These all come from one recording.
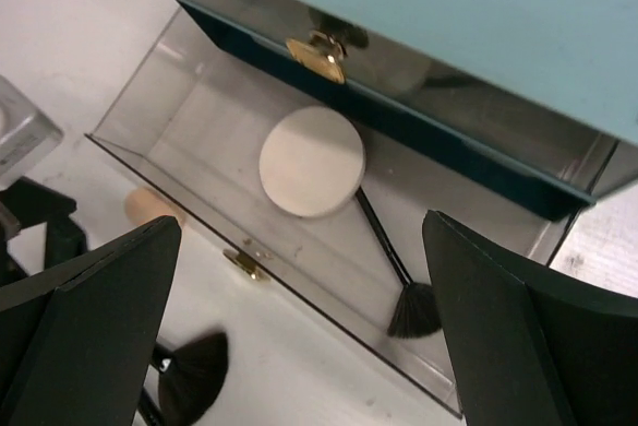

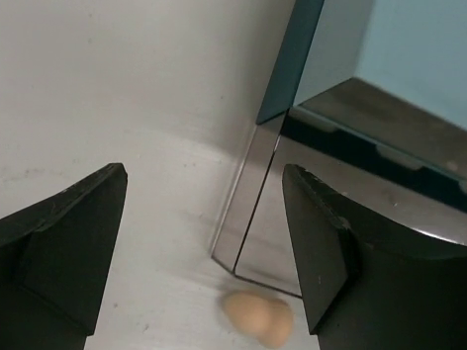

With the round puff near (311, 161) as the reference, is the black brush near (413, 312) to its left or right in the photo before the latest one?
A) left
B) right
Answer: B
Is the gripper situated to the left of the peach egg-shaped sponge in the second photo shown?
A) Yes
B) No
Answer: A
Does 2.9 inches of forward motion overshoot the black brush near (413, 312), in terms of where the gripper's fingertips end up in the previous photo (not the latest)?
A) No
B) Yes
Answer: B
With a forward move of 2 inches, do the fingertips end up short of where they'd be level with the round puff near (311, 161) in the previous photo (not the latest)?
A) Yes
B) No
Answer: A
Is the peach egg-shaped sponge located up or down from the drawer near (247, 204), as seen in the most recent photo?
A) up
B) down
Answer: B
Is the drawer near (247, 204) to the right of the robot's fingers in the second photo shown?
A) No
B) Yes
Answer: B
